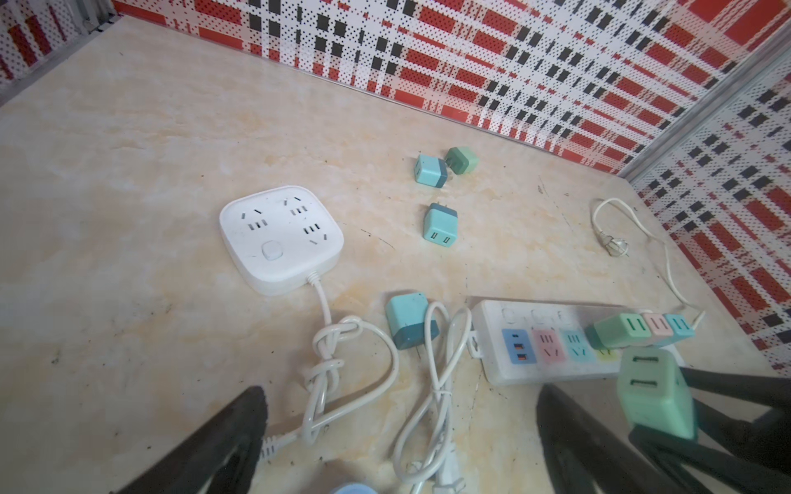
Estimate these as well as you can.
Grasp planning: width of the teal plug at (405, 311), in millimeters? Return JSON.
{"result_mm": 36}
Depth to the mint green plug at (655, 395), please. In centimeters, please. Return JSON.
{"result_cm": 15.1}
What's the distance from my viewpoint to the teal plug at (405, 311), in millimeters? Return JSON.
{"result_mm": 272}
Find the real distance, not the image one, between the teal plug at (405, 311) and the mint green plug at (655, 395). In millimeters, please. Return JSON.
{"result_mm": 181}
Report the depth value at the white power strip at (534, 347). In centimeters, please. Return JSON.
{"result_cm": 29.8}
